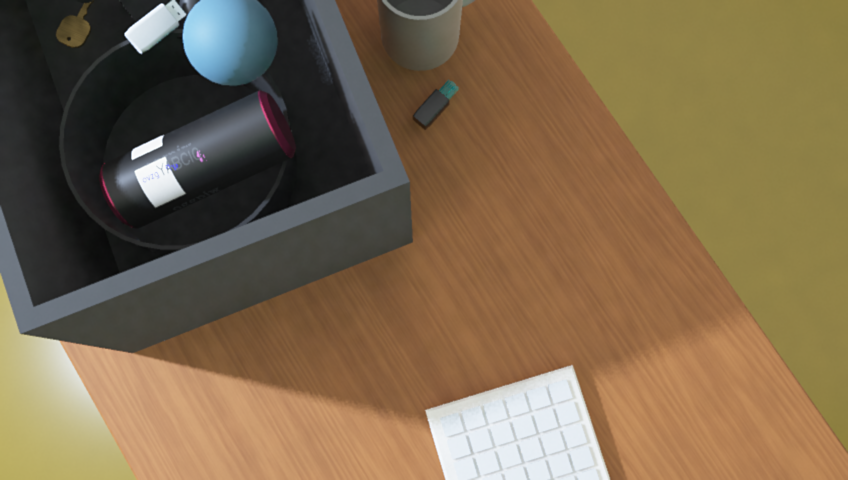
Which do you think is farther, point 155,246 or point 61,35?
point 61,35

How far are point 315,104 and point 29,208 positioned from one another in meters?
0.276

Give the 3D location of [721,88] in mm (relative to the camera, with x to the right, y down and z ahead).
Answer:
(549, -279, 1654)

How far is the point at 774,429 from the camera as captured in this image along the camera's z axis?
0.762 m

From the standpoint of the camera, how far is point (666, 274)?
2.577 feet

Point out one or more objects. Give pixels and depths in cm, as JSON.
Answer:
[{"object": "ball", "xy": [230, 40], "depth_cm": 61.8}, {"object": "can", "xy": [197, 160], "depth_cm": 62.7}]

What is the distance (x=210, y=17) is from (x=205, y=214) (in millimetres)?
193

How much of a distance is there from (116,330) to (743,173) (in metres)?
1.272

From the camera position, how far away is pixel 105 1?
2.712 ft

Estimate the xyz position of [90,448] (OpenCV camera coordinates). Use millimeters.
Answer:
(-571, 357, 1535)

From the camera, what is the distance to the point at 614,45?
5.473 ft

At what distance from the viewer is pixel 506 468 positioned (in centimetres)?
74.2

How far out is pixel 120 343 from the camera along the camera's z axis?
709 millimetres

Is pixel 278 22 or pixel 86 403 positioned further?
pixel 86 403

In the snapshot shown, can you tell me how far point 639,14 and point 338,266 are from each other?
3.696ft

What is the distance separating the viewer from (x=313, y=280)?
2.550 feet

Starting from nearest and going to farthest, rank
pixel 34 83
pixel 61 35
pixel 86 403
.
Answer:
pixel 34 83
pixel 61 35
pixel 86 403

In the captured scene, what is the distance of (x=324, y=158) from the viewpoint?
0.800 m
